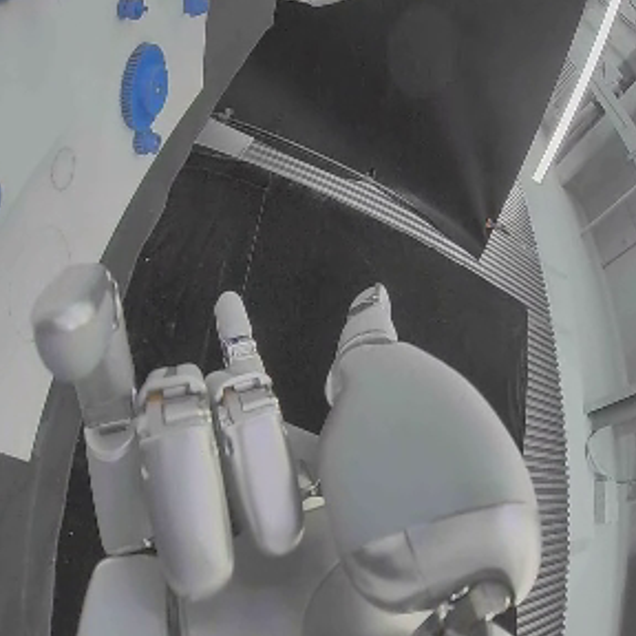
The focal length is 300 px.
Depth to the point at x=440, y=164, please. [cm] The depth is 102.4 centimetres.
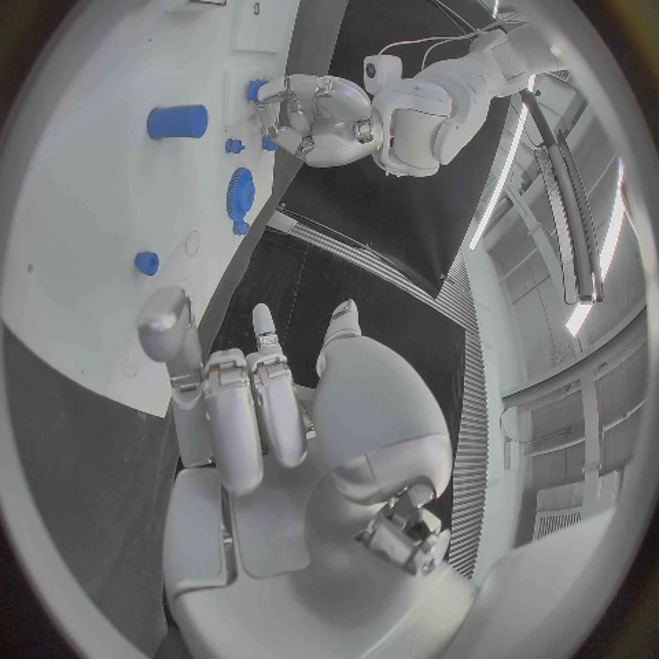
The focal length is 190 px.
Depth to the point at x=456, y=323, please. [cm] The depth is 110.0 centimetres.
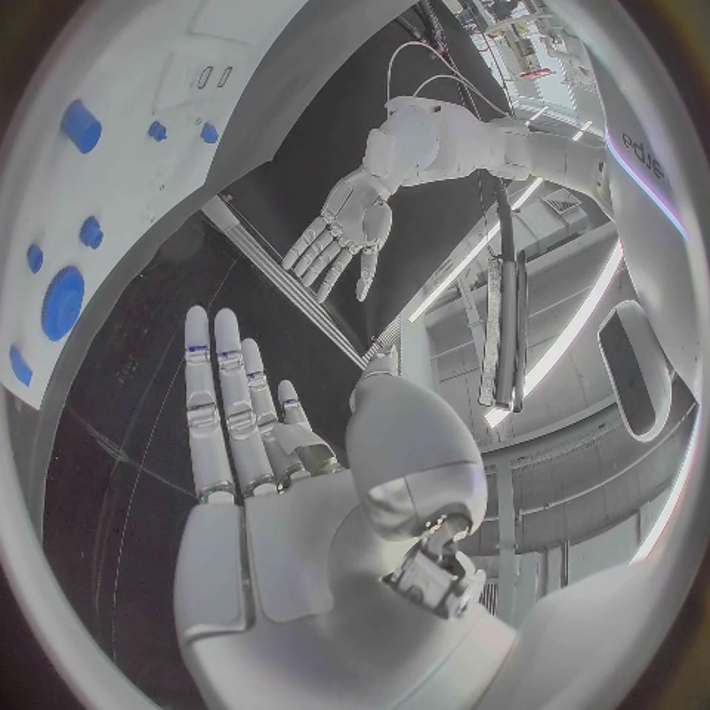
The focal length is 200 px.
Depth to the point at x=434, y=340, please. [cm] The depth is 305.2 centimetres.
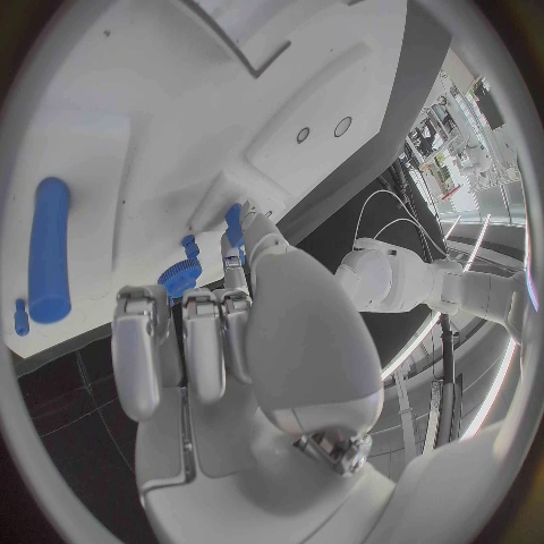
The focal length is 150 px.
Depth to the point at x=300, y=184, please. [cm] The depth is 17.1 centimetres.
